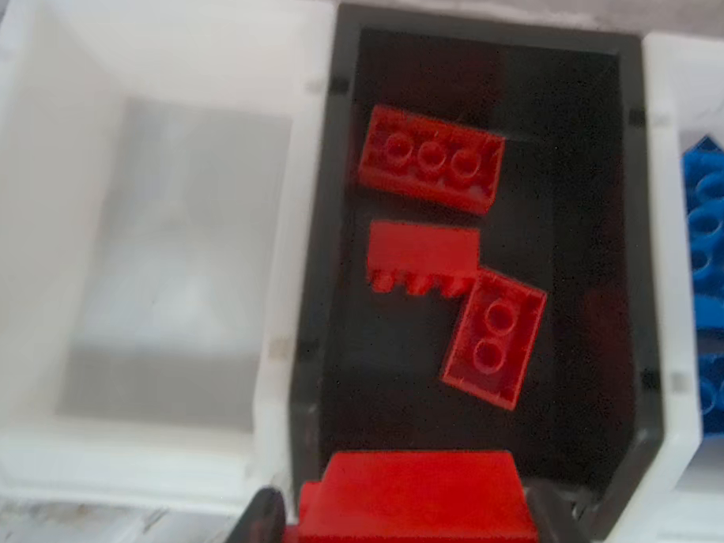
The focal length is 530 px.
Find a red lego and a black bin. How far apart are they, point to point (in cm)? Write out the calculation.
Red lego: at (426, 159), depth ≈ 25.3 cm
Black bin: at (532, 83), depth ≈ 23.0 cm
Gap in the image plane ≈ 5.3 cm
Depth gap = 25.3 − 23.0 = 2.3 cm
Straight-line distance = √(gap in the image plane² + depth gap²) = √(5.3² + 2.3²) = 5.8 cm
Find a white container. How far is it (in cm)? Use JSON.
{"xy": [94, 356], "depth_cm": 24.0}
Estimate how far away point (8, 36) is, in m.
0.194
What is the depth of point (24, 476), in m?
0.193
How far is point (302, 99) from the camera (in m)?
0.193
